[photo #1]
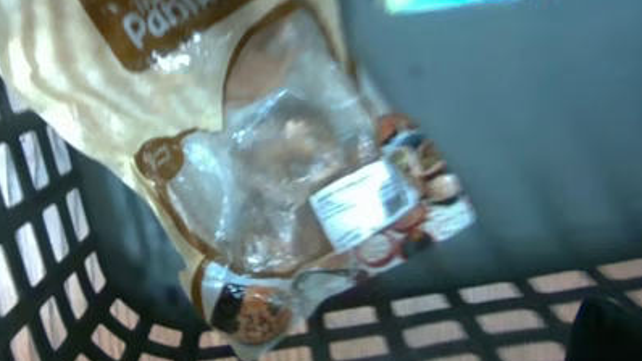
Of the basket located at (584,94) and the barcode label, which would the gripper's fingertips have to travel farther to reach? The basket.
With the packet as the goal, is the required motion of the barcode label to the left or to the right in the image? Left.
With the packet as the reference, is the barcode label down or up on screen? Down.
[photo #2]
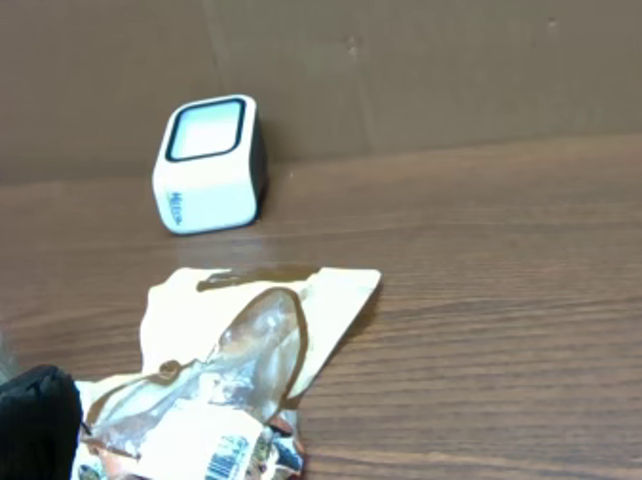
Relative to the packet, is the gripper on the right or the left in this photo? Right.
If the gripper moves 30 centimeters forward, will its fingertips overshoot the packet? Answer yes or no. Yes.
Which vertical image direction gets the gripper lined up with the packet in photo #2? Down.
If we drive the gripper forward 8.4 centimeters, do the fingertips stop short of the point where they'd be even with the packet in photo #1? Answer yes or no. Yes.
